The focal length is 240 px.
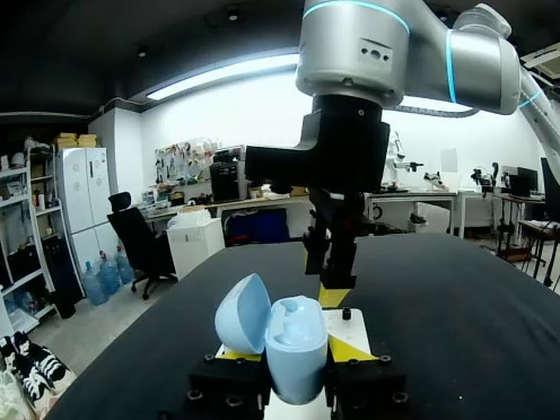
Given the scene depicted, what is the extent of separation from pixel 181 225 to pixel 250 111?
1.841 meters

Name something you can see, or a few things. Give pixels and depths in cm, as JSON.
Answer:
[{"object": "rounded lid", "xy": [242, 314], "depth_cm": 8.6}]

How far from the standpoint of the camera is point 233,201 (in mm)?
2716

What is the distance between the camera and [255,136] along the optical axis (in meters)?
3.103

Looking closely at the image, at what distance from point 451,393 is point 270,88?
3458 millimetres

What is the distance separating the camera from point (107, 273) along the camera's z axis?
7.240 feet

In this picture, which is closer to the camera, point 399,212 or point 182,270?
point 182,270

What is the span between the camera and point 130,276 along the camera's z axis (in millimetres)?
2556

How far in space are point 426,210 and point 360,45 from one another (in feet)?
10.108

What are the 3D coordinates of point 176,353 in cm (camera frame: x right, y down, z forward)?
(-12.8, 16.3, 22.5)

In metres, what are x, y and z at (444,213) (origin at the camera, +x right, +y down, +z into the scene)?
(1.843, -0.022, 2.242)

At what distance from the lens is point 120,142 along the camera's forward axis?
2.973 m

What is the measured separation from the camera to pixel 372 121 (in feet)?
0.555

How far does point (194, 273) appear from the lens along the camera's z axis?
494 mm

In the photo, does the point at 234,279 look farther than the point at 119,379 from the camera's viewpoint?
Yes

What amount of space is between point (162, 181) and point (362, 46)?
12.586 feet

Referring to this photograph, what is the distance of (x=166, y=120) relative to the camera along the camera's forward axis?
333.1 centimetres

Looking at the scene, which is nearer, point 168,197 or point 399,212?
point 399,212
